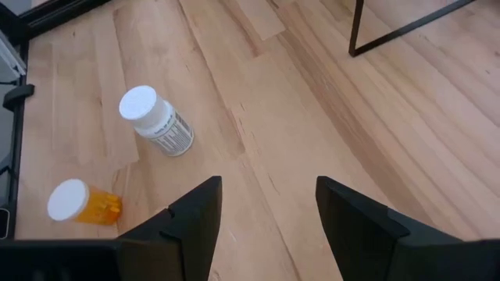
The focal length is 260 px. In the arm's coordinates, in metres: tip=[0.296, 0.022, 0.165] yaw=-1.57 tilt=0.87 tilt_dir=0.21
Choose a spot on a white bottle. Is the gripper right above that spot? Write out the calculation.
White bottle: at (158, 123)
Where the gripper would land: (299, 237)
Offset right in the picture ≈ -0.136 m
Offset up in the picture ≈ 0.112 m
Picture right, in the arm's axes = (cos(yaw), sin(yaw)) = (cos(-1.57), sin(-1.57)) = (0.001, -1.000)
Picture up, in the arm's axes = (-sin(yaw), cos(yaw)) = (1.000, 0.001)
Move = offset right × picture right + offset up × picture up = -0.136 × (0.001, -1.000) + 0.112 × (1.000, 0.001) = (0.112, 0.136) m
Target = tip + move = (0.296, 0.022) + (0.112, 0.136) = (0.408, 0.158) m
Length of the move = √(0.112² + 0.136²) = 0.176 m
Lined up (within 0.02 m)? 0.176 ≥ 0.02, so no
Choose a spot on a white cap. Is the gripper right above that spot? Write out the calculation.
White cap: at (68, 199)
Where the gripper would land: (299, 237)
Offset right in the picture ≈ -0.234 m
Offset up in the picture ≈ 0.035 m
Picture right, in the arm's axes = (cos(yaw), sin(yaw)) = (cos(-1.57), sin(-1.57)) = (0.001, -1.000)
Picture up, in the arm's axes = (-sin(yaw), cos(yaw)) = (1.000, 0.001)
Move = offset right × picture right + offset up × picture up = -0.234 × (0.001, -1.000) + 0.035 × (1.000, 0.001) = (0.035, 0.234) m
Target = tip + move = (0.296, 0.022) + (0.035, 0.234) = (0.331, 0.256) m
Length of the move = √(0.035² + 0.234²) = 0.237 m
Lined up (within 0.02 m)? 0.237 ≥ 0.02, so no
